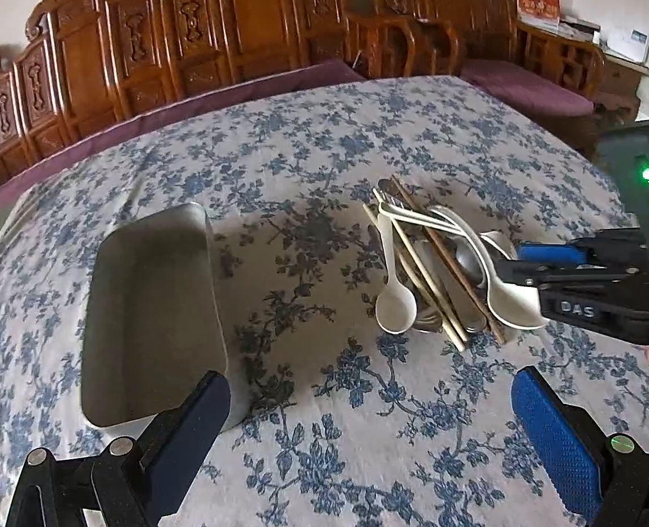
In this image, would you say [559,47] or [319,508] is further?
[559,47]

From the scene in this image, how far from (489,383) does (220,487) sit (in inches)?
8.04

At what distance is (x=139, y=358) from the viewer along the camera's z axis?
0.261m

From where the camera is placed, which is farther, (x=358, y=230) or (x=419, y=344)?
(x=358, y=230)

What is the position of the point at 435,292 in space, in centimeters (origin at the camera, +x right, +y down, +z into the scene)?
(9.2, 2.4, 27.8)

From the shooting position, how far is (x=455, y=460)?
188 mm

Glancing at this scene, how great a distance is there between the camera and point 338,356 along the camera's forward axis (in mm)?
254

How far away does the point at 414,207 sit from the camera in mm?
344

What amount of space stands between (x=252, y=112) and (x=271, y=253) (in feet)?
1.282

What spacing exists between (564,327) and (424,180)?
0.780 ft

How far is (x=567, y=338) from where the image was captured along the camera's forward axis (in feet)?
0.768

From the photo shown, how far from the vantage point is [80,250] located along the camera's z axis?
38.4cm

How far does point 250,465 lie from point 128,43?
139.3 centimetres

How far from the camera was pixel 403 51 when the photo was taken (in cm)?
82.6

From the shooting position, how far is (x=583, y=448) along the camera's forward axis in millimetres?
57

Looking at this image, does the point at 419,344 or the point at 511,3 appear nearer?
the point at 419,344

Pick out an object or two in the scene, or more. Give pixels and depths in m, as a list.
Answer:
- grey rectangular metal tray (146, 308): 0.296 m
- floral-clothed table (315, 483): 0.189 m

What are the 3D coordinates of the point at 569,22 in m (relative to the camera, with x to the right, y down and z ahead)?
(1.176, -1.261, 1.107)
